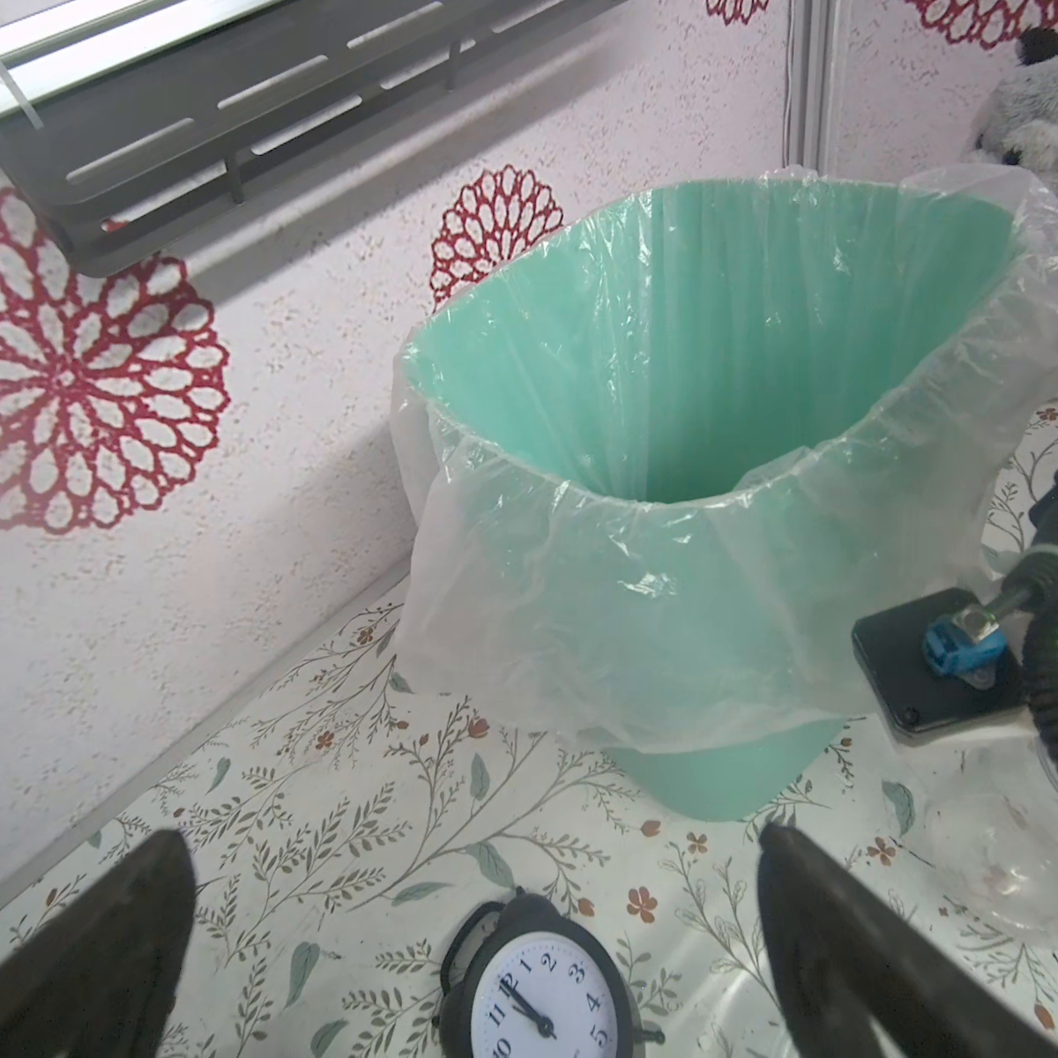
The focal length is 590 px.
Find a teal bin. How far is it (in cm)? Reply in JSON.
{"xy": [692, 367], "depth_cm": 37.4}
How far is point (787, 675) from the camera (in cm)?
20.1
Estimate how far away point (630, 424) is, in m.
0.40
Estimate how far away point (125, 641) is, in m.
0.46
